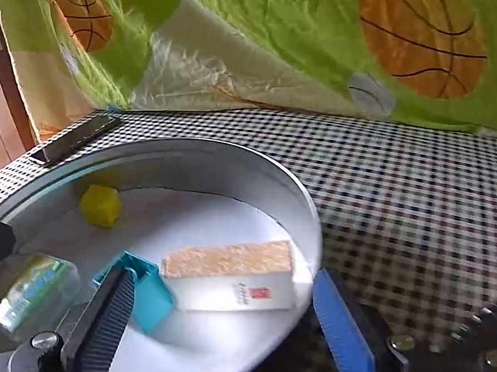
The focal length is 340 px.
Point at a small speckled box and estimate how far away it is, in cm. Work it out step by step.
Pixel: (238, 276)
Endpoints: (165, 283), (292, 273)
Apparent size = sqrt((292 - 165)**2 + (283 - 273)**2) = 127 px
Real size ~ 7.5 cm
Distance = focal length * real size / apparent size = 340 * 7.5 / 127 = 20.1 cm
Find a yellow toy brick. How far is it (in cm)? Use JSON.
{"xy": [101, 205], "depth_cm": 29.7}
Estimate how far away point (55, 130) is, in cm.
68.6
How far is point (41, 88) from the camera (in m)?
0.636
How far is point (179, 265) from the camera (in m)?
0.200
